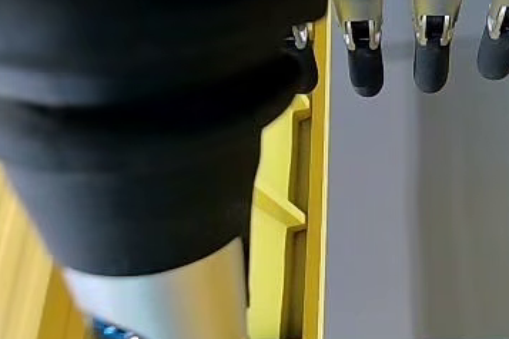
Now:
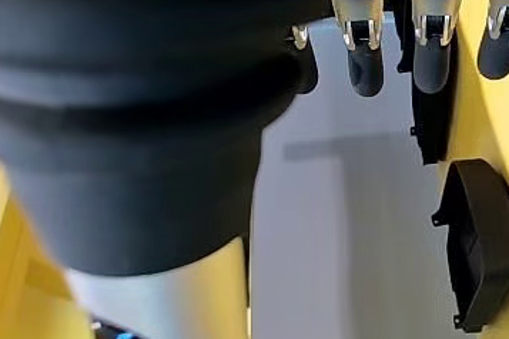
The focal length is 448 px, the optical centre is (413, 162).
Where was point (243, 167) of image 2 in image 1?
on the gripper
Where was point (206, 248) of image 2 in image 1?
on the gripper
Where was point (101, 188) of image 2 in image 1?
on the gripper
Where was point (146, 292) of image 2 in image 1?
on the gripper
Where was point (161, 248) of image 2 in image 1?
on the gripper
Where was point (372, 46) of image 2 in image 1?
on the gripper
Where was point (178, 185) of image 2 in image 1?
on the gripper
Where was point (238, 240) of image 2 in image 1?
on the gripper
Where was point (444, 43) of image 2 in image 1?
on the gripper
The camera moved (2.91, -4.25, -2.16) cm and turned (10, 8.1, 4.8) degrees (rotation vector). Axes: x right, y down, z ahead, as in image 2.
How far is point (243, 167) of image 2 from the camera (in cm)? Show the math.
Same point in image 1: it moves with the camera, so can't triangulate
Estimated depth ≈ 6.4 cm
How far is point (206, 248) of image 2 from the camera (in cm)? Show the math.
Same point in image 1: it moves with the camera, so can't triangulate
Estimated depth ≈ 6.5 cm
